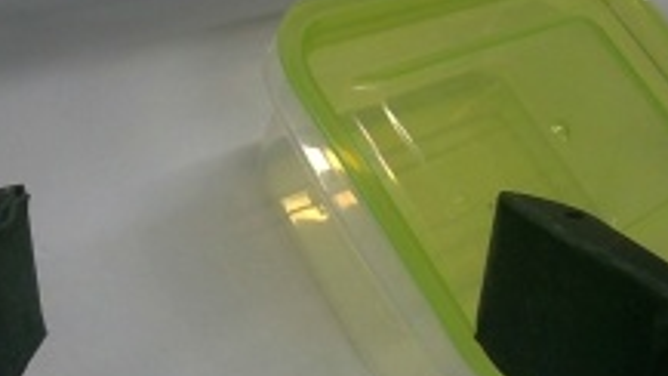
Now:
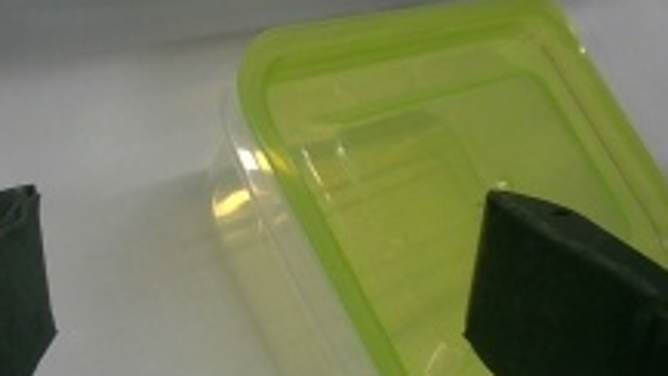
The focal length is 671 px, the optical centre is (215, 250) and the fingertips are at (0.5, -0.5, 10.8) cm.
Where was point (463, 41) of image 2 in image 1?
out of view
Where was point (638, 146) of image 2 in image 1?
out of view
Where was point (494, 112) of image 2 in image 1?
[549, 63]
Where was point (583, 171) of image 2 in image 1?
[651, 115]
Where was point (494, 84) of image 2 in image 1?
[545, 33]
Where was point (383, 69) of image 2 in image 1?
[427, 27]
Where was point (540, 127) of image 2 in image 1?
[599, 73]
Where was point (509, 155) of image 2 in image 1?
[569, 104]
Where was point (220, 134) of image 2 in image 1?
[269, 105]
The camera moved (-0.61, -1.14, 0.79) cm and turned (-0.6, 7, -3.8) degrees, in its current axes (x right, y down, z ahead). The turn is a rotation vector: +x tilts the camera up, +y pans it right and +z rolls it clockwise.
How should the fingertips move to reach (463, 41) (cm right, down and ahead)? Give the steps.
Match in image 1: out of view, so can't triangulate
Depth by eye ≈ 20.1 cm
Right of the camera = (x - centre x) * depth / focal length = (463 - 215) * 20.1 / 671 = 7.4 cm
Down from the camera = (y - centre y) * depth / focal length = (41 - 250) * 20.1 / 671 = -6.3 cm
Offset = (right, down, depth) - fingertips = (7.4, -6.3, 20.1) - (0.5, -0.5, 10.8) = (6.9, -5.8, 9.3) cm
Between the fingers? no
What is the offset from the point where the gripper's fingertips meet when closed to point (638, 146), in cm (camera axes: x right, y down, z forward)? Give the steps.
Match in image 1: out of view, so can't triangulate
Depth by eye ≈ 21.5 cm
Right of the camera ≈ 13.7 cm
Down from the camera ≈ -3.4 cm
Offset = (right, down, depth) - fingertips = (13.7, -3.4, 21.5) - (0.5, -0.5, 10.8) = (13.2, -2.9, 10.7) cm
Between the fingers? no
